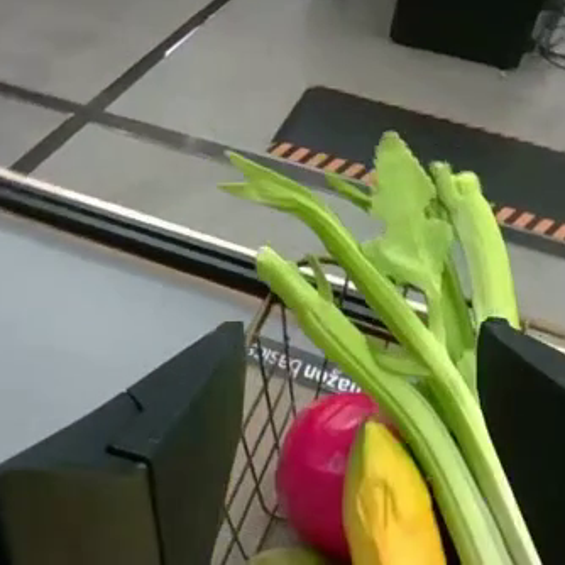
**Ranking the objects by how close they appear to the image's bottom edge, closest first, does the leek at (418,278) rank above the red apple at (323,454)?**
No.

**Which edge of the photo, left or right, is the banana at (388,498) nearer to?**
Right.

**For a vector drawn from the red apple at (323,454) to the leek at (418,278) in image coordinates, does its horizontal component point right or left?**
Right.

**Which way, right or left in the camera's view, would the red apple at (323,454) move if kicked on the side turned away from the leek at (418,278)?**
Right.

